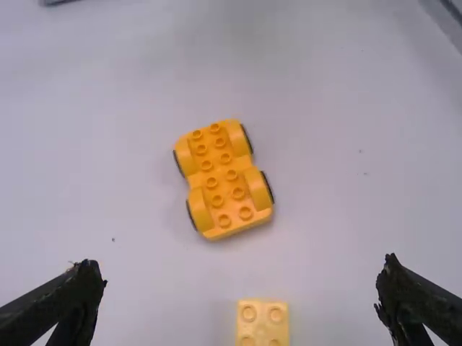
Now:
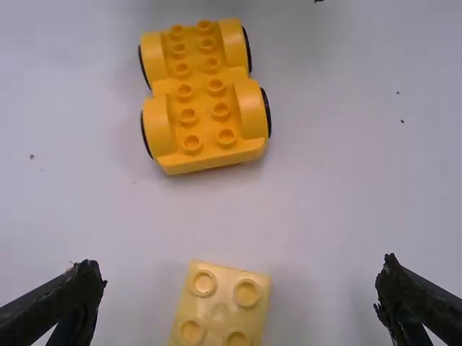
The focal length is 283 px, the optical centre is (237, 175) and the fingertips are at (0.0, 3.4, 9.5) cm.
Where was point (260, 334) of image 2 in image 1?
[288, 339]
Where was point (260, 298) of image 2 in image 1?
[284, 316]
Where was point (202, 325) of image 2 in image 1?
[252, 338]
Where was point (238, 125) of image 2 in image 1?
[251, 202]
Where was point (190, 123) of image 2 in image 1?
[219, 205]
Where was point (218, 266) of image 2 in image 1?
[255, 300]
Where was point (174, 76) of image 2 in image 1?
[201, 170]
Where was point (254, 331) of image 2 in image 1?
[283, 337]
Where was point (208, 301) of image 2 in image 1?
[253, 323]
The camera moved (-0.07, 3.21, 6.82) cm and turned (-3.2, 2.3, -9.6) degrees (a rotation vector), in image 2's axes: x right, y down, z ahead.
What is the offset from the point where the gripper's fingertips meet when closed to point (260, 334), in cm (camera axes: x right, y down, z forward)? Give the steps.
In image 1: (288, 339)
Lens distortion: small
Without the rotation = (288, 339) rotated by (3.2, -2.3, 9.6) degrees = (249, 323)
Parallax in x = 249 - 260 = -11 px
Pixels from centre = 249 - 237 = 12 px
Depth = (focal length · move right - pixels from centre · move ahead) / parallax = (283 · (-0.07) - 12 · 6.82) / (-11) = (-19.81 - 81.84) / (-11) = -101.65 / (-11) = 9.2 cm
Right of the camera = (x - centre x) · depth / focal length = (260 - 237) · 9.2 / 283 = 0.7 cm
Down from the camera = (y - centre y) · depth / focal length = (334 - 175) · 9.2 / 283 = 5.2 cm
From the fingertips = (right, down, depth) - fingertips = (0.7, 5.2, 9.2) - (0.0, 3.4, 9.5) = (0.7, 1.8, -0.3) cm
Between the fingers? maybe
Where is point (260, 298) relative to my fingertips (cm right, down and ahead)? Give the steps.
In image 1: (284, 316)
Lens distortion: small, but the parallax is too slight for a reliable depth
Depth by eye ≈ 10.3 cm
Right of the camera = (x - centre x) · depth / focal length = (260 - 237) · 10.3 / 283 = 0.8 cm
Down from the camera = (y - centre y) · depth / focal length = (298 - 175) · 10.3 / 283 = 4.5 cm
From the fingertips = (right, down, depth) - fingertips = (0.8, 4.5, 10.3) - (0.0, 3.4, 9.5) = (0.8, 1.1, 0.8) cm
Between the fingers? maybe
